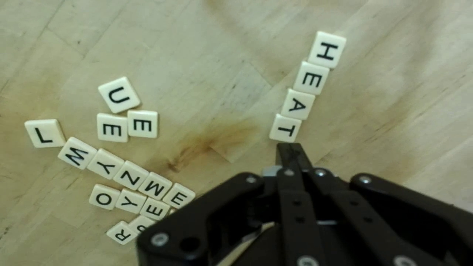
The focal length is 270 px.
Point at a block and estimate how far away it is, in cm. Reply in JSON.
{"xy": [117, 91], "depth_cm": 16.6}
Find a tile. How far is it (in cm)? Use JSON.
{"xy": [329, 43], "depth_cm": 16.6}
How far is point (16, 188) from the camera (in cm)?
19.8
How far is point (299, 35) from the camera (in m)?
0.16
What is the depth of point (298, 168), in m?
0.13
